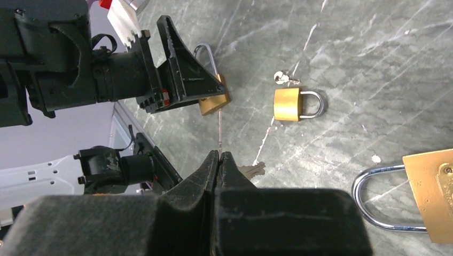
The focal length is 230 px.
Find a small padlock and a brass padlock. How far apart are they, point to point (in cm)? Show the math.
Small padlock: at (288, 101), depth ≈ 25.8 cm
Brass padlock: at (212, 103), depth ≈ 34.9 cm
Offset across the image ≈ 9.2 cm
Depth offset = 34.9 − 25.8 = 9.1 cm
Total distance = √(offset across the image² + depth offset²) = √(9.2² + 9.1²) = 12.9 cm
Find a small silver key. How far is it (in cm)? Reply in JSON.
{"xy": [282, 78], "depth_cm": 27.6}
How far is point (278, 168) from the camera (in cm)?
28.7
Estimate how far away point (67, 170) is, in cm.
39.0
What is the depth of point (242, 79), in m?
0.325
